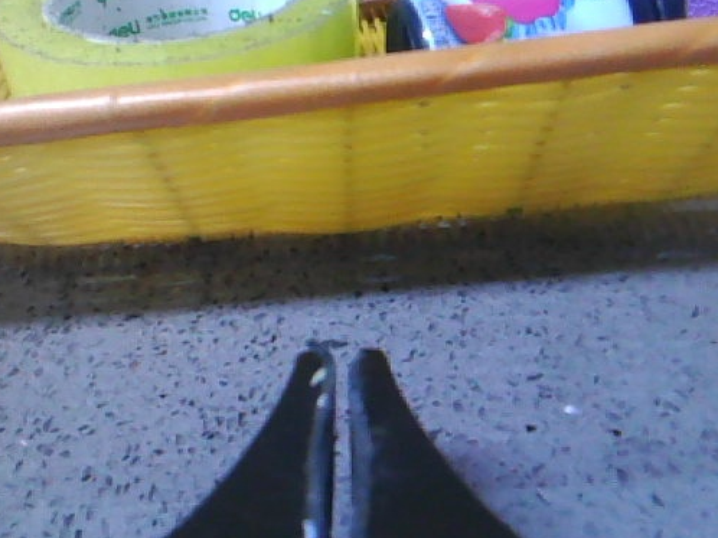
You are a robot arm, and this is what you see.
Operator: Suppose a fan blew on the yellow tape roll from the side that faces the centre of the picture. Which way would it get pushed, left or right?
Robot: left
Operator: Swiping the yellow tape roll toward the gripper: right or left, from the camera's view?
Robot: right
